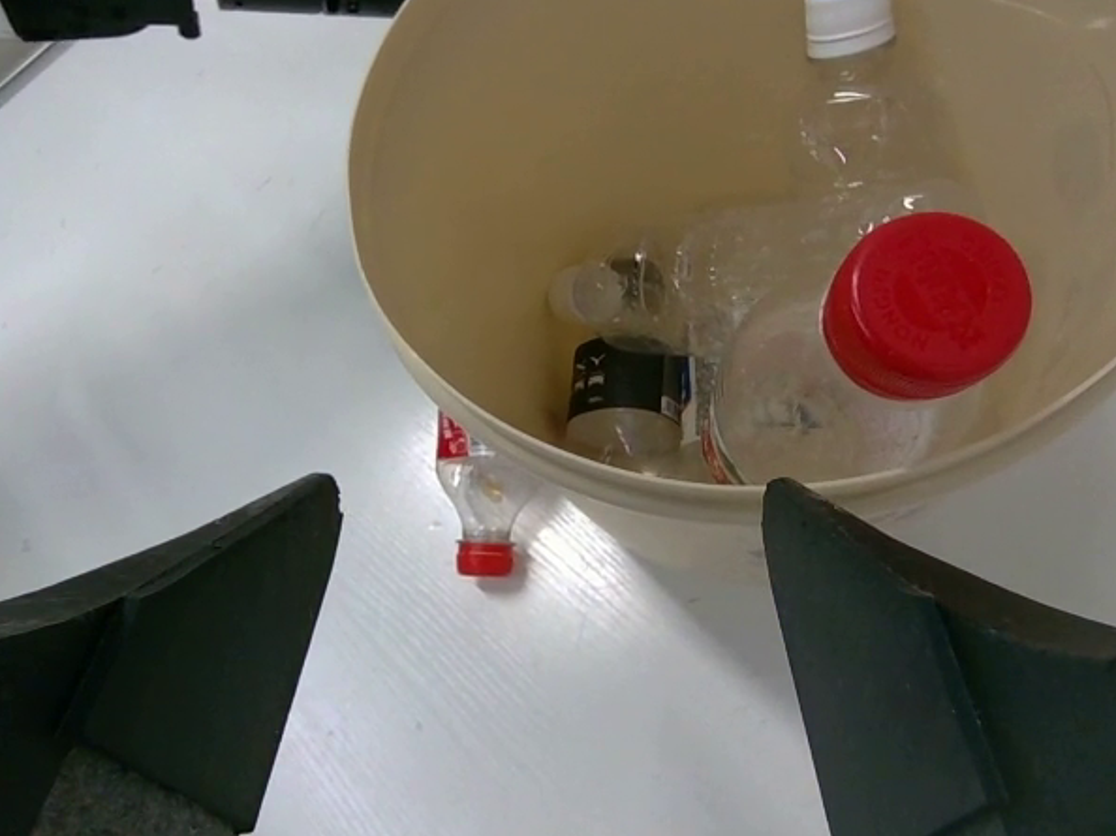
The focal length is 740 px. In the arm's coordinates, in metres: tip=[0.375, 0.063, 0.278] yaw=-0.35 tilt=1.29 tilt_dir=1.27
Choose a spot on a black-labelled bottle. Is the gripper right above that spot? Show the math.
Black-labelled bottle: pixel (620, 395)
Spot straight below the gripper: (659, 631)
Offset right in the picture: about -0.009 m
Offset up in the picture: about 0.106 m
Picture right, in the arm's axes = (cos(yaw), sin(yaw)) = (cos(-0.35), sin(-0.35)) = (0.939, -0.343)
Picture up, in the arm's axes = (-sin(yaw), cos(yaw)) = (0.343, 0.939)
Move = offset right * picture right + offset up * picture up = -0.009 * (0.939, -0.343) + 0.106 * (0.343, 0.939) = (0.028, 0.103) m
Target = tip + move = (0.375, 0.063) + (0.028, 0.103) = (0.403, 0.166) m
Length of the move = sqrt(0.028^2 + 0.103^2) = 0.107 m
Lined up (within 0.02 m)? 0.107 >= 0.02, so no
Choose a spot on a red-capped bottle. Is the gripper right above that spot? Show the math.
Red-capped bottle: pixel (927, 305)
Spot straight below the gripper: (659, 631)
Offset right in the picture: about 0.070 m
Offset up in the picture: about 0.020 m
Picture right, in the arm's axes = (cos(yaw), sin(yaw)) = (cos(-0.35), sin(-0.35)) = (0.939, -0.343)
Picture up, in the arm's axes = (-sin(yaw), cos(yaw)) = (0.343, 0.939)
Move = offset right * picture right + offset up * picture up = 0.070 * (0.939, -0.343) + 0.020 * (0.343, 0.939) = (0.073, -0.005) m
Target = tip + move = (0.375, 0.063) + (0.073, -0.005) = (0.448, 0.058) m
Length of the move = sqrt(0.073^2 + (-0.005)^2) = 0.073 m
Lined up (within 0.02 m)? 0.073 >= 0.02, so no
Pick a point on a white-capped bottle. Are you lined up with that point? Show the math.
White-capped bottle: pixel (852, 66)
Spot straight below the gripper: (659, 631)
Offset right in the picture: about 0.096 m
Offset up in the picture: about 0.181 m
Picture right, in the arm's axes = (cos(yaw), sin(yaw)) = (cos(-0.35), sin(-0.35)) = (0.939, -0.343)
Picture up, in the arm's axes = (-sin(yaw), cos(yaw)) = (0.343, 0.939)
Move = offset right * picture right + offset up * picture up = 0.096 * (0.939, -0.343) + 0.181 * (0.343, 0.939) = (0.152, 0.137) m
Target = tip + move = (0.375, 0.063) + (0.152, 0.137) = (0.527, 0.200) m
Length of the move = sqrt(0.152^2 + 0.137^2) = 0.205 m
Lined up (within 0.02 m)? 0.205 >= 0.02, so no
